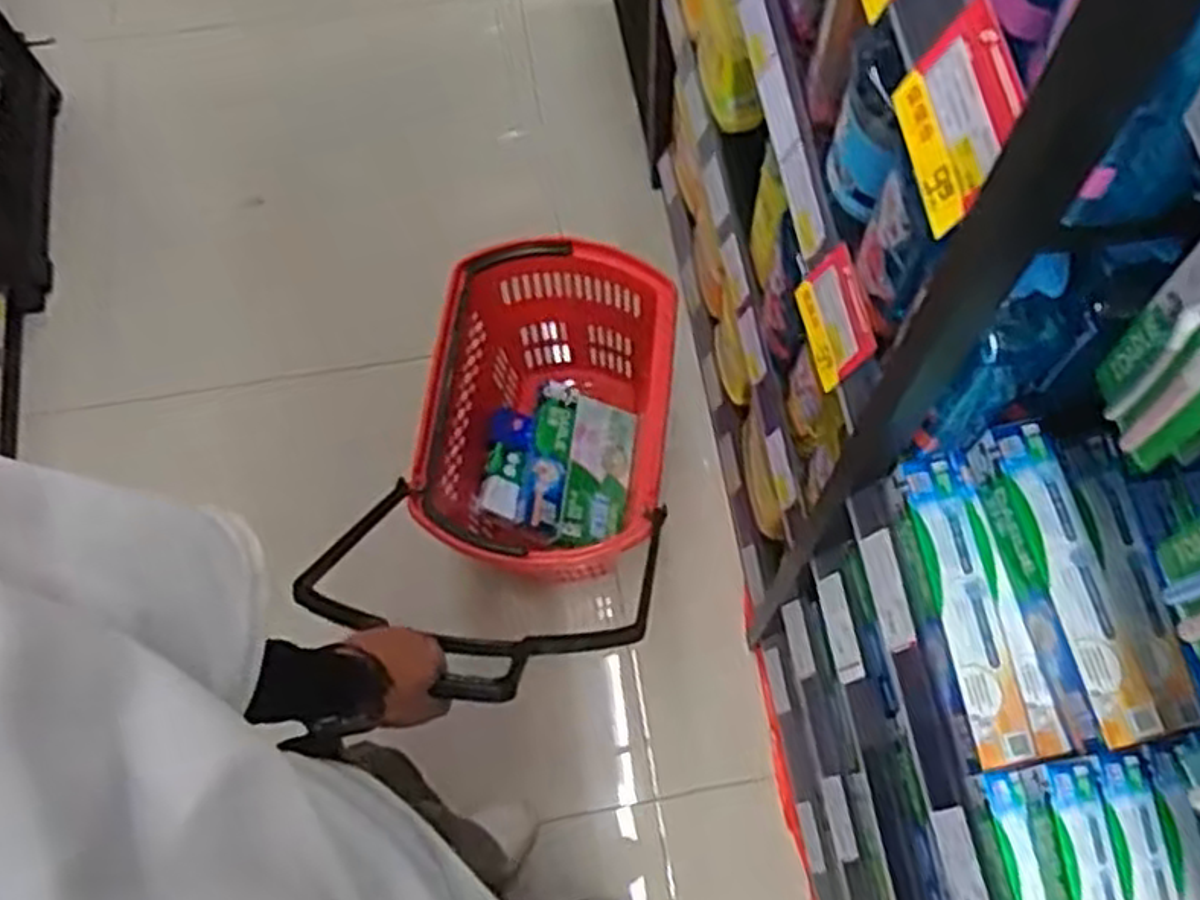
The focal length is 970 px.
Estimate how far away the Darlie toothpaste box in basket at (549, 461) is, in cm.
143.1
